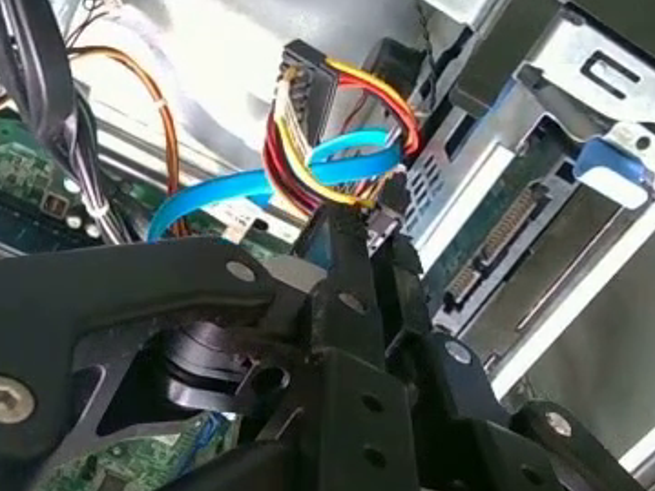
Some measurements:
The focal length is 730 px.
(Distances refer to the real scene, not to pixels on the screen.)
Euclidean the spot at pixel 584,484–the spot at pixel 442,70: 17.5 cm
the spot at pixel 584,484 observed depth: 10.8 cm
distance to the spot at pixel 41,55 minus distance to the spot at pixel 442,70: -6.8 cm
